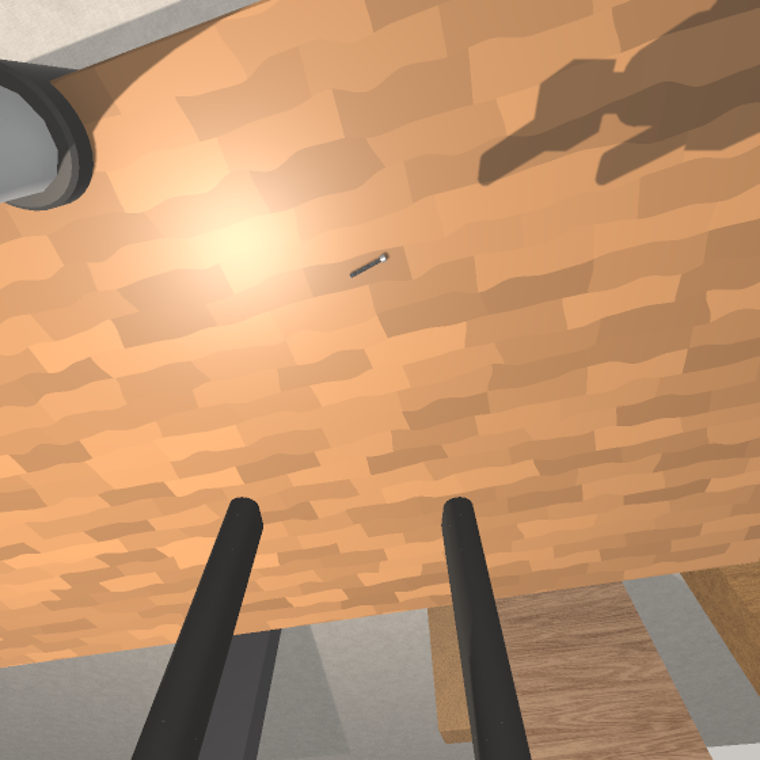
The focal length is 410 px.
Find: distance between gripper tips and the bolt. Tell me briefly.
Right now, the bolt is 9.6 in from the gripper tips.
How far away does pixel <515, 0> sit from the point where this was shot? Tell me briefly.
From the viewpoint of this photo, pixel <515, 0> is 9.9 in away.
Does pixel <429, 261> appear on the right-hand side relative to the gripper? Reply YES or NO.
YES
